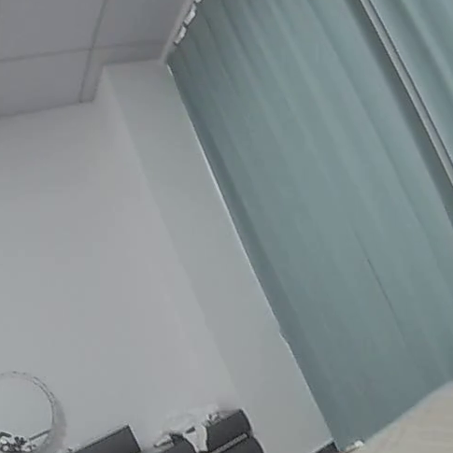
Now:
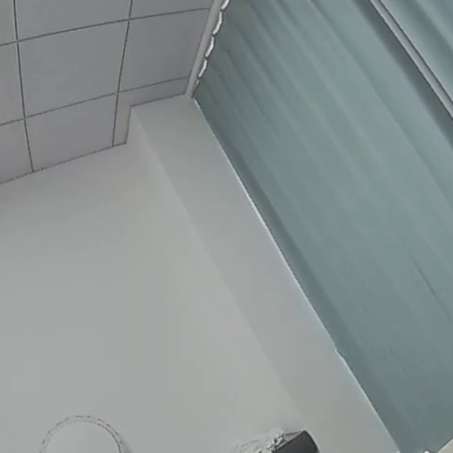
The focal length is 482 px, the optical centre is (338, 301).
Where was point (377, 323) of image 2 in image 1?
[323, 310]
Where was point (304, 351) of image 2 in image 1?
[247, 330]
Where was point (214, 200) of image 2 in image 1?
[175, 169]
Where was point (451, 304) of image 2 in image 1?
[397, 299]
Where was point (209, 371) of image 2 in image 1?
[151, 340]
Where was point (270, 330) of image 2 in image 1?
[216, 305]
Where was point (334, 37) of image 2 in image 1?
[315, 23]
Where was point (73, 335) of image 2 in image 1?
[17, 290]
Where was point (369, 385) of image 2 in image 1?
[308, 371]
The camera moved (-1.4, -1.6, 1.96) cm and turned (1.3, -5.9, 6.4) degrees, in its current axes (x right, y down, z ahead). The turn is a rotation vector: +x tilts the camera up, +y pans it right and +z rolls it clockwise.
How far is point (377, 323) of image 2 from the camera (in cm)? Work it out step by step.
Same point in image 1: (323, 310)
Lens distortion: small
With the camera's turn undone = (323, 310) rotated by (-1.3, 5.9, -6.4) degrees = (374, 320)
Shift in x = 374 - 377 = -3 px, too small to triangulate
Depth ~ 263.8 cm
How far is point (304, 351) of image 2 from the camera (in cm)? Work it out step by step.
Same point in image 1: (247, 330)
Lens distortion: small
With the camera's turn undone = (247, 330) rotated by (-1.3, 5.9, -6.4) degrees = (302, 348)
Shift in y = 348 - 351 = -3 px, too small to triangulate
Depth ~ 299.1 cm
